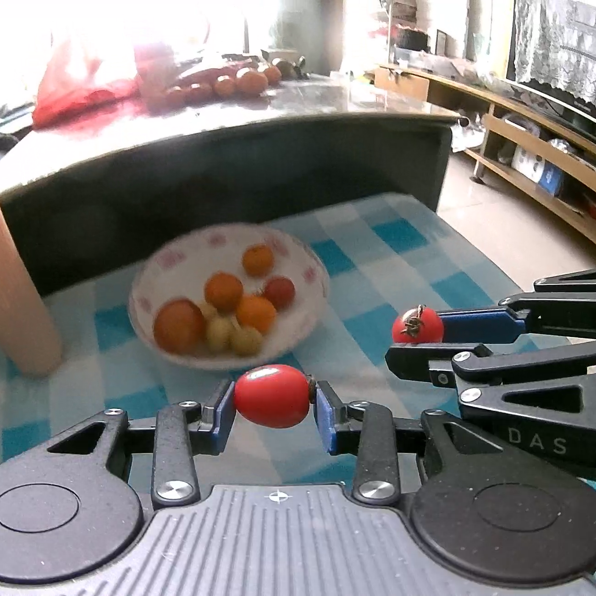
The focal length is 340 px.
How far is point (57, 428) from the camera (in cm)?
23.0
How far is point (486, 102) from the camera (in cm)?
107.6
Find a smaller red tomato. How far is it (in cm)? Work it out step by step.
Pixel: (272, 394)
Edge pixels: (271, 364), (271, 427)
Span in pixels = 427 - 364 = 63 px
Actual span ≈ 2.7 cm
Depth = focal length * actual span / span in pixels = 340 * 2.7 / 63 = 14.6 cm
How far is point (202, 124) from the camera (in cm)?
29.9
